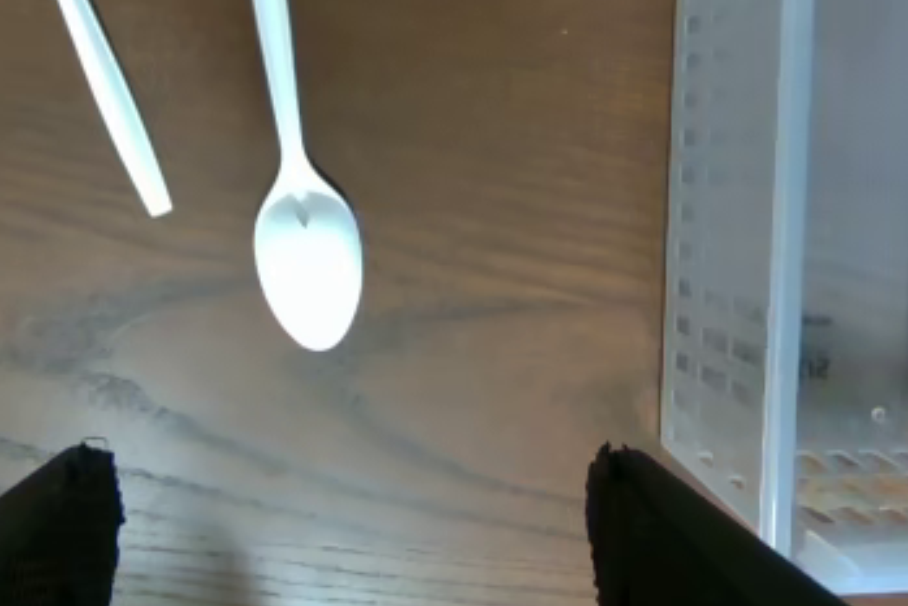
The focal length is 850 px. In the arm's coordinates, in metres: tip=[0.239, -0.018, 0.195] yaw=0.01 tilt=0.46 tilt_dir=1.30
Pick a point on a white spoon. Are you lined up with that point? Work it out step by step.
White spoon: at (305, 243)
Spot straight below the gripper: (263, 280)
Error right in the image ≈ 0.014 m
Error up in the image ≈ 0.013 m
Image right, in the arm's axes = (cos(yaw), sin(yaw)) = (cos(0.01), sin(0.01)) = (1.000, 0.010)
Image up, in the arm's axes = (-sin(yaw), cos(yaw)) = (-0.010, 1.000)
Move = error right · image right + error up · image up = 0.014 · (1.000, 0.010) + 0.013 · (-0.010, 1.000) = (0.014, 0.013) m
Goal = tip + move = (0.239, -0.018) + (0.014, 0.013) = (0.253, -0.005) m
Distance to move = √(0.014² + 0.013²) = 0.019 m
Lined up (within 0.02 m)? 0.019 < 0.02, so yes
